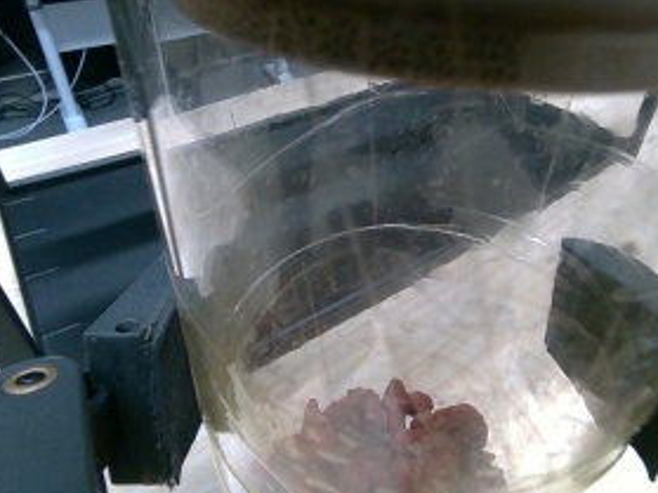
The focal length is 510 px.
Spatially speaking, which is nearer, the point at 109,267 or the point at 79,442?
the point at 79,442

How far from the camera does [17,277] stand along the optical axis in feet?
0.874

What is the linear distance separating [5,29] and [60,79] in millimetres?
348

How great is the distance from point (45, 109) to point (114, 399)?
223.2 centimetres

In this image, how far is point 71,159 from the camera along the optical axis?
385 mm

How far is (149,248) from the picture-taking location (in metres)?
0.282

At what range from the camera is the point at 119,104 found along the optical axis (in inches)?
80.97

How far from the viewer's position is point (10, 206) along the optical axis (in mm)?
316

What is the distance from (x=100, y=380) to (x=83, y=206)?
27.3 centimetres

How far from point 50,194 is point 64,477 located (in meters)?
0.315

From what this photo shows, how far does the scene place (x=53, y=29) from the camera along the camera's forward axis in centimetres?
175.5

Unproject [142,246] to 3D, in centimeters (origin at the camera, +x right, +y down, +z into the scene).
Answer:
(-10.1, 0.0, 28.3)

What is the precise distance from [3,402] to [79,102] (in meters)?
2.275

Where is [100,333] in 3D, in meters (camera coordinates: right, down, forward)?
(-0.031, 0.012, 0.072)

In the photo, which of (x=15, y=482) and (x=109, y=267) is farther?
(x=109, y=267)

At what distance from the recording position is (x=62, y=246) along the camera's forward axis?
0.932 ft

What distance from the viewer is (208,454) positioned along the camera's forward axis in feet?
0.646

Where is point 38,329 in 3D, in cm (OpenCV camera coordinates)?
(-13.1, 3.7, 23.7)

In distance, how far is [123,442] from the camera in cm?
7.4
